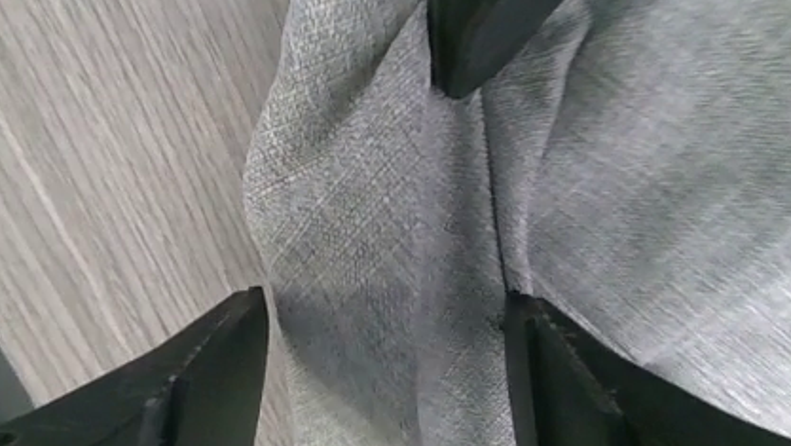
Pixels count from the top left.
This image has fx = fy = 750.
(1) How far off is the cloth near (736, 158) from the hand's fingertips (inches)?
Solution: about 3.2 inches
